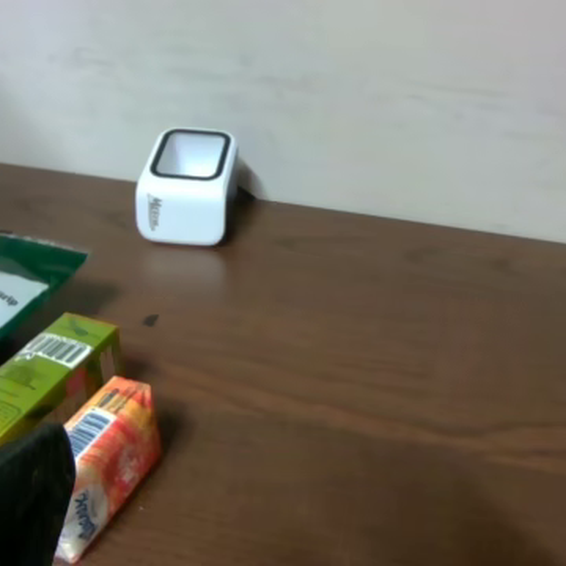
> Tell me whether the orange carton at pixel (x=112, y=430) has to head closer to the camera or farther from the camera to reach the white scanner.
farther
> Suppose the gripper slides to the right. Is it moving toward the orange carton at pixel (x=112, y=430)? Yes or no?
no
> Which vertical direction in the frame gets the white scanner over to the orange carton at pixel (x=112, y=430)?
down
